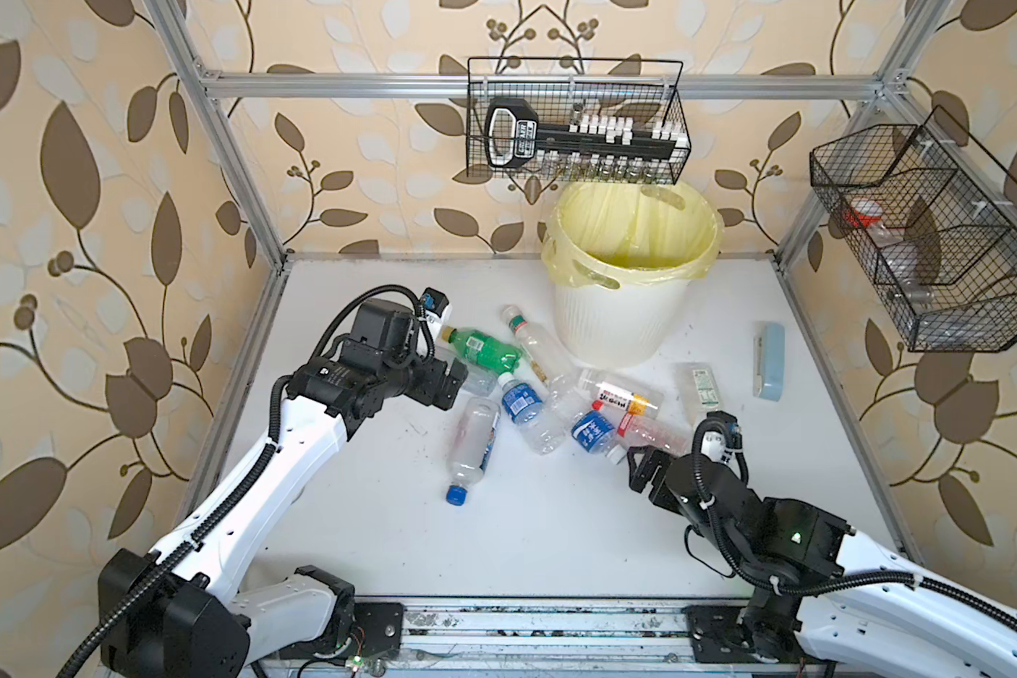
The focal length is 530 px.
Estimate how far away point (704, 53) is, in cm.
90.1
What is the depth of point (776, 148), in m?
1.042
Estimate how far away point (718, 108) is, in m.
0.984
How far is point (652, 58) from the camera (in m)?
0.912
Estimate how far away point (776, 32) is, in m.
0.874
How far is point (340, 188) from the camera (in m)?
1.123
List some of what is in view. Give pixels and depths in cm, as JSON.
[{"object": "white ribbed waste bin", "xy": [618, 328], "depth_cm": 92.9}, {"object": "black rack of white vials", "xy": [629, 147], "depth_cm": 83.1}, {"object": "yellow bin liner bag", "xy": [612, 235], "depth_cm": 106.0}, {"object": "clear bottle green red neck", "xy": [539, 349], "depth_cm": 102.6}]
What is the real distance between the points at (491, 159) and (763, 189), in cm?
61.1
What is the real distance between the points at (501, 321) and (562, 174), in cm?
33.8
